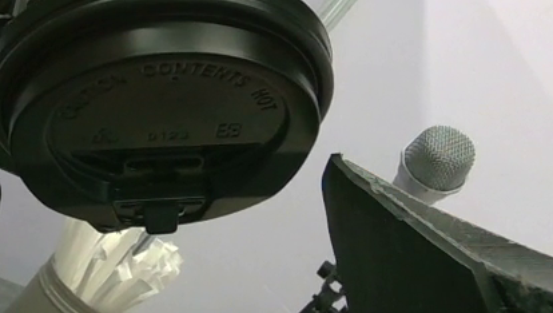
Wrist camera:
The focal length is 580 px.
In this image, which is closer: the spot at x=24, y=38 or the spot at x=373, y=14? the spot at x=24, y=38
How far is the spot at x=373, y=14 from the spot at x=159, y=86 in cm? 94 cm
Say whether the spot at x=70, y=272 sits closer to the lens than the spot at x=417, y=68 does. Answer yes or no. yes
From where the camera is, is the spot at x=159, y=86 the more distant one compared to the spot at x=92, y=206? Answer yes or no. no
What's the distance to the spot at x=432, y=66 from the camera position in cm? 92 cm
How far apart are the spot at x=92, y=206 and the spot at x=417, y=68 in real space, point to point in cm? 83 cm
